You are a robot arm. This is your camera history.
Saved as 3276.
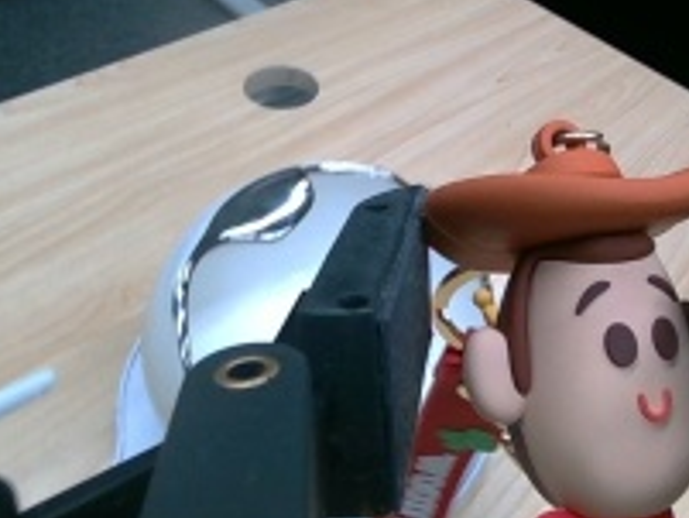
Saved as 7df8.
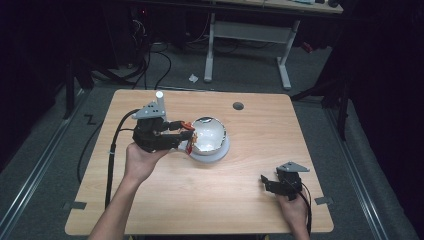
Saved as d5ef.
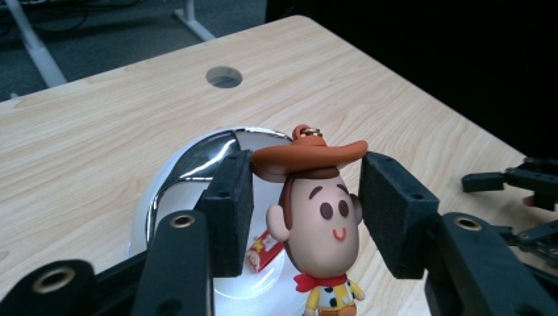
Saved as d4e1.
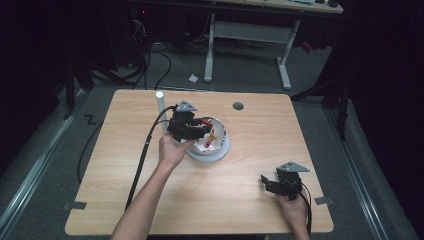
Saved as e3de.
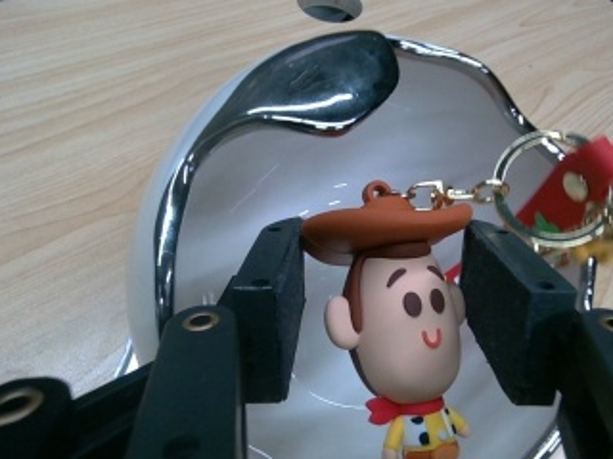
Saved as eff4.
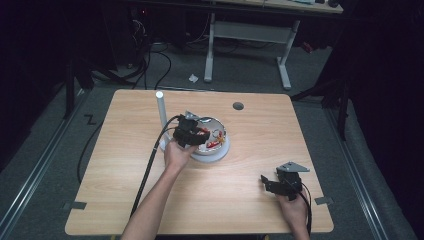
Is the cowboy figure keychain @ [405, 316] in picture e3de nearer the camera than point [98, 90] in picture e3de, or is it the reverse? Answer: the cowboy figure keychain @ [405, 316] in picture e3de
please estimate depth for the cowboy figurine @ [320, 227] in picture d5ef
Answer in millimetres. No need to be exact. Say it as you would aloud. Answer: eighty-five millimetres
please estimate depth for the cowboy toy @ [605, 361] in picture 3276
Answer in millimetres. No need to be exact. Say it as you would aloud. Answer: eighty-four millimetres
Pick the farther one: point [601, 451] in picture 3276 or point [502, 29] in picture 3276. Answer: point [502, 29] in picture 3276
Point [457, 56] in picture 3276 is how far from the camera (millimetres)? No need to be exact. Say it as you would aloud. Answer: five hundred sixty millimetres
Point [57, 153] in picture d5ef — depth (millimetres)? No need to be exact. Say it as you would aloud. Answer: two hundred seventy-eight millimetres
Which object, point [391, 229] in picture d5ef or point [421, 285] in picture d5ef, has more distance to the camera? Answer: point [421, 285] in picture d5ef
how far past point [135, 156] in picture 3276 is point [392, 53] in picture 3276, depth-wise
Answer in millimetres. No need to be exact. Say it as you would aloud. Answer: eighty-five millimetres
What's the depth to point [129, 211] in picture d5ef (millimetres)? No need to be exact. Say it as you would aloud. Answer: two hundred fifty-five millimetres
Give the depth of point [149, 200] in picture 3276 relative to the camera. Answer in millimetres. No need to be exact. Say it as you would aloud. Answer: four hundred forty-seven millimetres
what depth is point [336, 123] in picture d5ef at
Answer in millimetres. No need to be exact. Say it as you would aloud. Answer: three hundred seventy-five millimetres
